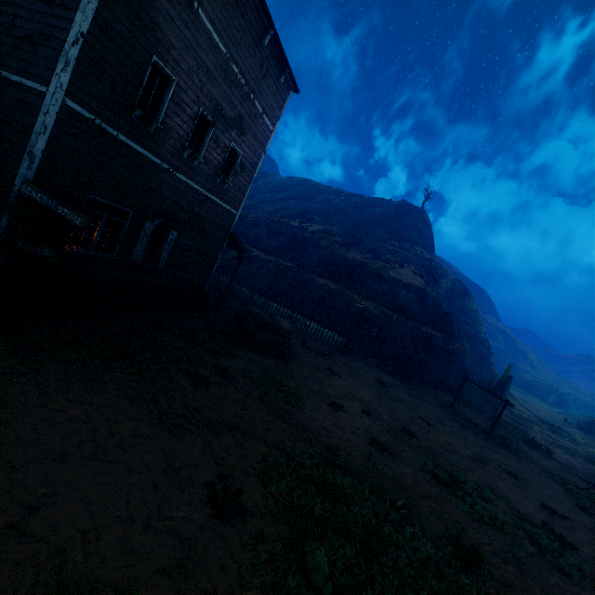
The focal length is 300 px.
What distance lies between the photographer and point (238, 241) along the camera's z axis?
14492 mm

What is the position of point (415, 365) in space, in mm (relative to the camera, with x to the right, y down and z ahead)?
(8370, 4863, 21172)

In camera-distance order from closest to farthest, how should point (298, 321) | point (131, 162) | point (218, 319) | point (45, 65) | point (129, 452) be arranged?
point (129, 452), point (45, 65), point (131, 162), point (218, 319), point (298, 321)

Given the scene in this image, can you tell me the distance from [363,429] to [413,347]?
1351 cm

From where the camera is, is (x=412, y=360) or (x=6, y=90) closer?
(x=6, y=90)

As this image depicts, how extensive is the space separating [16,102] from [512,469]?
19.9m

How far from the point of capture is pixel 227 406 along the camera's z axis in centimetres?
740

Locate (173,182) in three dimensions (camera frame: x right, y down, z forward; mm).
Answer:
(-4045, -3742, 9695)

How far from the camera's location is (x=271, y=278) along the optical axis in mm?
24094

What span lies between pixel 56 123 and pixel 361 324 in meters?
15.7

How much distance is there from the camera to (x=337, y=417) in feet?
31.6

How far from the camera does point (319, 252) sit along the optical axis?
98.2ft

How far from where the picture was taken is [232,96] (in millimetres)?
10352

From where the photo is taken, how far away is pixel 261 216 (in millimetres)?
39250

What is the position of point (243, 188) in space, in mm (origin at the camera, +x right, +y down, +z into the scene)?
(-2415, -4851, 13211)

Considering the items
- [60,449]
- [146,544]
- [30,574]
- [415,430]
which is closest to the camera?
[30,574]

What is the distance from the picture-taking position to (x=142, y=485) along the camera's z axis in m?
4.46

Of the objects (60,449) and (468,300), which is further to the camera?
(468,300)

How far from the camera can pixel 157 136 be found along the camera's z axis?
8.50 meters

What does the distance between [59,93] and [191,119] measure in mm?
3750

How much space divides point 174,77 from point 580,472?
27.3 metres

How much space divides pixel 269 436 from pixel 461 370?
22.0m

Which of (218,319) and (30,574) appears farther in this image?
(218,319)
